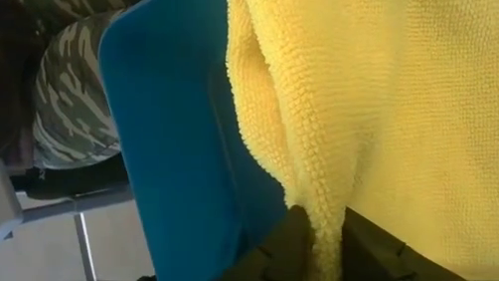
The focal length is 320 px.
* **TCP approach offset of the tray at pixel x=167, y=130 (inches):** 2.5
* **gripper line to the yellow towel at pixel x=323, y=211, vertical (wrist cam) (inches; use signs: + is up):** 0.5
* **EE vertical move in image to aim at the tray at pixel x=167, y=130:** up
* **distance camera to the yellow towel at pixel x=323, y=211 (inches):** 3.5
